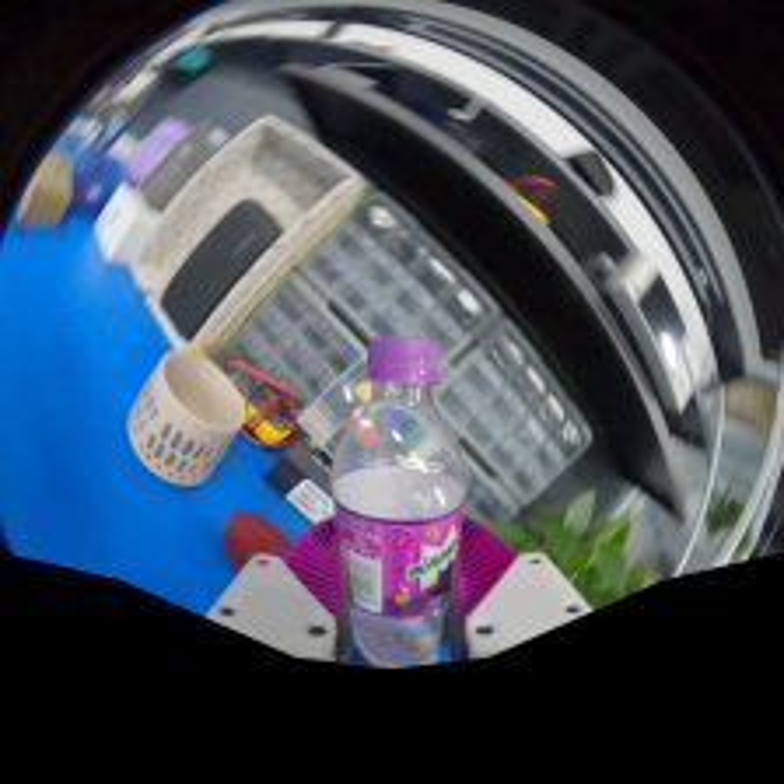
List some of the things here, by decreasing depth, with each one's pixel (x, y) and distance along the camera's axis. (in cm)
clear plastic organizer box: [502, 400]; 45.8 cm
clear plastic organizer box: [292, 334]; 44.9 cm
clear plastic organizer box: [379, 267]; 42.9 cm
black box with white label: [302, 470]; 33.6 cm
green leafy plant: [589, 554]; 29.0 cm
dark red oval object: [250, 533]; 25.2 cm
beige perforated cup: [187, 414]; 18.2 cm

